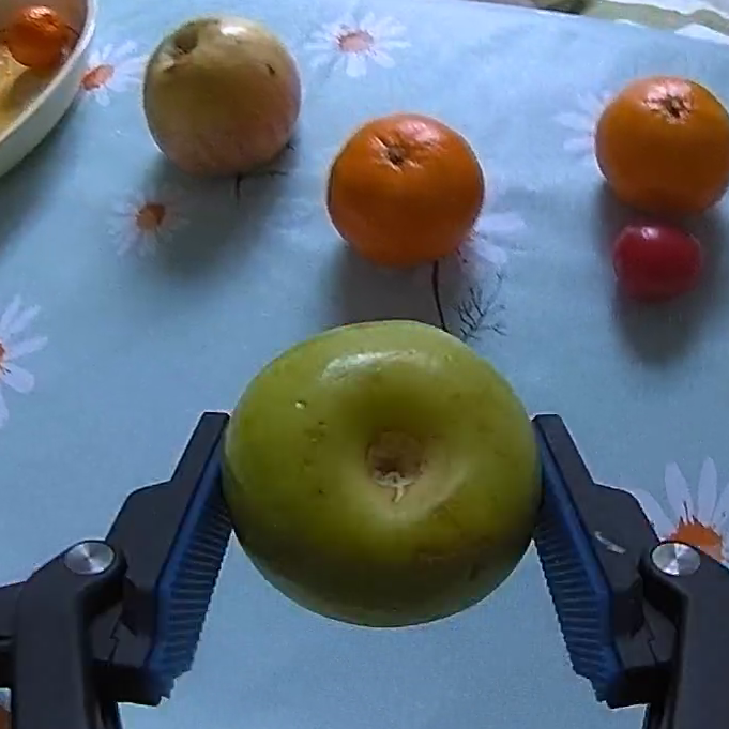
**Question:** To push the yellow-brown apple closer to the red cherry tomato at (656,261), which way in the camera image should the gripper shove it, right or left?
**Answer:** right

**Question:** To move the yellow-brown apple onto the spot of the red cherry tomato at (656,261) by the shortest path, which way does it go in the image, left or right?
**Answer:** right

**Question:** Someone mistakenly called the smaller of these two the bigger one. Which did they call bigger, the yellow-brown apple or the red cherry tomato at (656,261)?
**Answer:** the red cherry tomato

**Question:** Would the red cherry tomato at (656,261) take up more room on the table than the yellow-brown apple?
**Answer:** no

